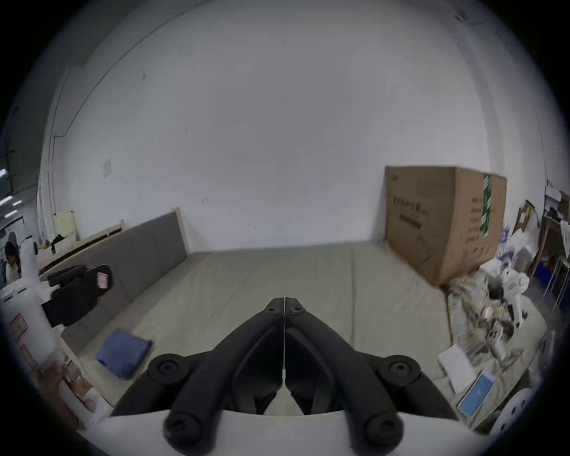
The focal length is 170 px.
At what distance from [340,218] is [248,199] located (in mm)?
614

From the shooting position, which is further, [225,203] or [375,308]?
[225,203]

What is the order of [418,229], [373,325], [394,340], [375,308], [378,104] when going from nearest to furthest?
[394,340] → [373,325] → [375,308] → [418,229] → [378,104]

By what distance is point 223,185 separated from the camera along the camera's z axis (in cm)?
106.8

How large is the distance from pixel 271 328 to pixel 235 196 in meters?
1.093

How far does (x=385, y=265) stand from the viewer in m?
0.749

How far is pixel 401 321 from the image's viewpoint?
0.410 metres

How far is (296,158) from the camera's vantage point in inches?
38.23

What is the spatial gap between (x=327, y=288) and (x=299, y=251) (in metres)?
0.401

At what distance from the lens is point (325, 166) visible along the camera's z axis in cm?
96.8

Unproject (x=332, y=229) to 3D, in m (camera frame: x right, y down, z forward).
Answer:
(0.310, 0.006, 1.085)

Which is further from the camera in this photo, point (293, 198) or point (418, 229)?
point (293, 198)

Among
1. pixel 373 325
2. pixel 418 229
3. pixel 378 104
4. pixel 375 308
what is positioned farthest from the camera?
pixel 378 104

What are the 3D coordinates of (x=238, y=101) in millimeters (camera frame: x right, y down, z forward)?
(-306, -831, 878)

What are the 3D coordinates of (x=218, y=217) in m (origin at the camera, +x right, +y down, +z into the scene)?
(-0.478, -0.080, 1.144)

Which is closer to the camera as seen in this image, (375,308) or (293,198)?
(375,308)

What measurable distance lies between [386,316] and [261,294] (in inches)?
19.52

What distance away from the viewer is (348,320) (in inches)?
18.90

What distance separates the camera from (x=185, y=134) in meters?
0.973

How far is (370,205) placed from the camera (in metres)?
1.010

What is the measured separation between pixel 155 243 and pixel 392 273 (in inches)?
53.45

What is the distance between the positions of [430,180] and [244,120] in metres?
1.079

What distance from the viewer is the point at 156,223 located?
90.2 centimetres
